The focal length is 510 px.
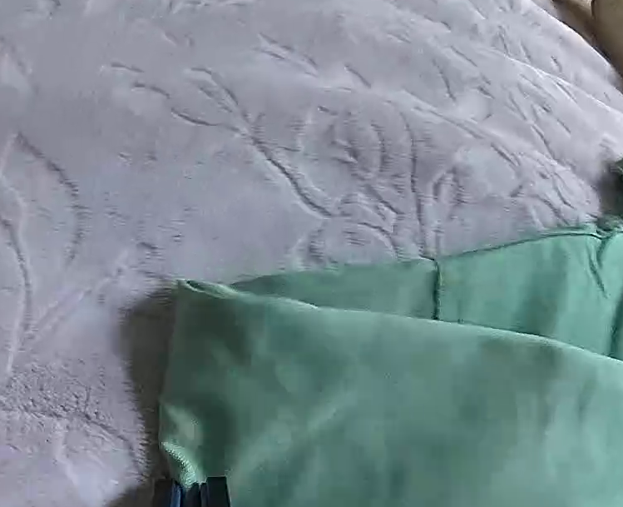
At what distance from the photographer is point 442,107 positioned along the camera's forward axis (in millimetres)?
212

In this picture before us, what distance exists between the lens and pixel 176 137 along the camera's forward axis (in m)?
0.141

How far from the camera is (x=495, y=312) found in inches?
6.51

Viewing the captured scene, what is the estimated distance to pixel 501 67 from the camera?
276mm

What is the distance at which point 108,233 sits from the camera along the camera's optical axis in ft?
0.385

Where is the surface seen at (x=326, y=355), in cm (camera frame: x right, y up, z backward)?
(0.4, -2.5, -12.6)

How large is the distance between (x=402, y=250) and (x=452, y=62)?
142 mm

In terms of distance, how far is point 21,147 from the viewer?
0.118m

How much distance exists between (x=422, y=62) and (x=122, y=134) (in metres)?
0.156

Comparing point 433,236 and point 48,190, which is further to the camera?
point 433,236

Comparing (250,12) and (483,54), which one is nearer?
(250,12)

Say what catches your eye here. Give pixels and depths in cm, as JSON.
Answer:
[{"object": "shirt", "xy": [475, 424], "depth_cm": 13.5}]

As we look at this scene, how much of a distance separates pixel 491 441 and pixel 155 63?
153 millimetres

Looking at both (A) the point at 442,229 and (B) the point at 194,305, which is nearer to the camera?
(B) the point at 194,305

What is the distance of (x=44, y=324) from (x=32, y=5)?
125mm

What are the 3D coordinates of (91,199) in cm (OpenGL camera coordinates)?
(-5.4, 1.5, -12.0)

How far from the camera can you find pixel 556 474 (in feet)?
0.464

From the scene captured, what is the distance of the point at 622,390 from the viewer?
174mm
